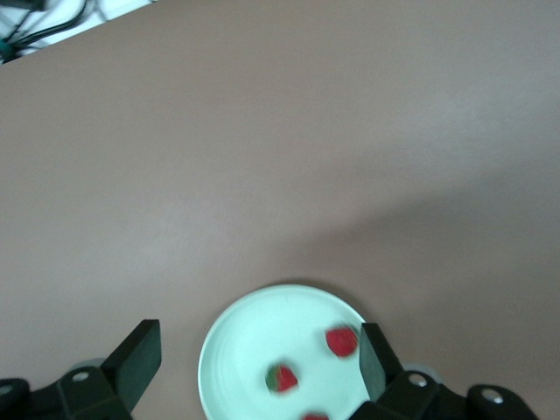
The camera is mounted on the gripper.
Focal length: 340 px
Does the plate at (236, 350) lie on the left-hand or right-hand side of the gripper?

left

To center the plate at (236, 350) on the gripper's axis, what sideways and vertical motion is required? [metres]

left by 0.041 metres, then down by 0.108 metres

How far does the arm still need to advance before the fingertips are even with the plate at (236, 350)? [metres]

0.204 metres

